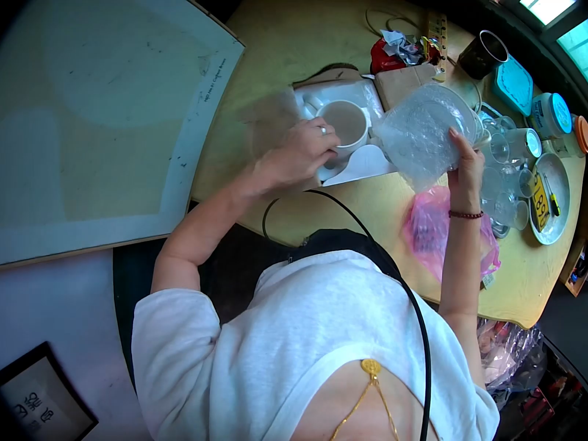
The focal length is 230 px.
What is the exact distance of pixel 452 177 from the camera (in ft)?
0.941

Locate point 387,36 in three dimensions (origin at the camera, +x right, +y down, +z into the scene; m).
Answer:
(0.165, -0.330, 0.277)

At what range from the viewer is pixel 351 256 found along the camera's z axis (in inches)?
13.91

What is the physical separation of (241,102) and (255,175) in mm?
381

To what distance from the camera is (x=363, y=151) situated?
0.319m

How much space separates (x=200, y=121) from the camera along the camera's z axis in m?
0.520

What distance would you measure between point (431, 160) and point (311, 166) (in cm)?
18.3

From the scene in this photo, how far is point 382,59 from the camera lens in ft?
1.057

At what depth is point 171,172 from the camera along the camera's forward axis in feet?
1.682

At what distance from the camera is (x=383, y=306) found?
23.0cm

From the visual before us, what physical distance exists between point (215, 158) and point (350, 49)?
489 millimetres

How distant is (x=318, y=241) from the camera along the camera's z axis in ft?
1.376

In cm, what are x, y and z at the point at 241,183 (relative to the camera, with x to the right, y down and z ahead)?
(-6.8, -4.8, 28.7)

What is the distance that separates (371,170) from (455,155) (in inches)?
5.51

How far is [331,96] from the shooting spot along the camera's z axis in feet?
1.130

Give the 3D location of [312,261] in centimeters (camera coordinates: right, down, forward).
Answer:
(3.1, 6.9, 37.4)

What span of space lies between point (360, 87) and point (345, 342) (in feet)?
1.283

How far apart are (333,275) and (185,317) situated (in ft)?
0.545
